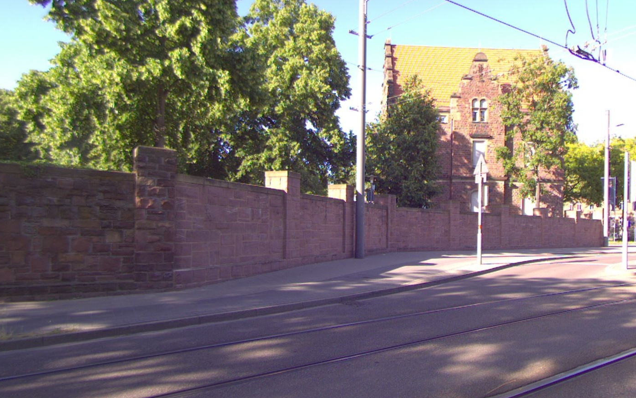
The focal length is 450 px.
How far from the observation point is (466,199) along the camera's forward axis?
4216cm

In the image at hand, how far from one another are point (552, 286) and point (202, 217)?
857 cm

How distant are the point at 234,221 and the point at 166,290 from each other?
261cm

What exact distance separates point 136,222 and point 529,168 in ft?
116

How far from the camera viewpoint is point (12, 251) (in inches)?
327

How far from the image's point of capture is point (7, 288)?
8.14 meters

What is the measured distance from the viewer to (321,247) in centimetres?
1523

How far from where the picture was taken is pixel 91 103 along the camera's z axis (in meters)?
16.0

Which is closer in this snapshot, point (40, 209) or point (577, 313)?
point (577, 313)

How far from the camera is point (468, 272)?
13698 millimetres

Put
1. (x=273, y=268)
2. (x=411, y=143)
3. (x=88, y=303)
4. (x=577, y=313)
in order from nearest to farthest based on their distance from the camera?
(x=577, y=313) → (x=88, y=303) → (x=273, y=268) → (x=411, y=143)

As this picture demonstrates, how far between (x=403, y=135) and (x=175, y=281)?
1831 cm

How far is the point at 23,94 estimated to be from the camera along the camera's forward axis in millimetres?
18040

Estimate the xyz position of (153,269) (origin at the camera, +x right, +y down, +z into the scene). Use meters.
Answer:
(-3.23, 1.35, 9.18)

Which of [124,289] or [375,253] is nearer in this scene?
[124,289]

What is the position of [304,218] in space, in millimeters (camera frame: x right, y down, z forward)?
(-400, 600, 14182)

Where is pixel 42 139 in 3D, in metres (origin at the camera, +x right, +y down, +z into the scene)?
(-8.68, -1.78, 15.34)

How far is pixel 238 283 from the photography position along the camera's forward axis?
9.78 meters

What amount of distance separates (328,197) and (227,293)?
7.48 metres

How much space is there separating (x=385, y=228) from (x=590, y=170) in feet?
158

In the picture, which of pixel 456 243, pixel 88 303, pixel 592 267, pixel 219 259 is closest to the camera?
pixel 88 303

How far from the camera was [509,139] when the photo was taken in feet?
141

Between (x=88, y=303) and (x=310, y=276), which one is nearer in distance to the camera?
(x=88, y=303)
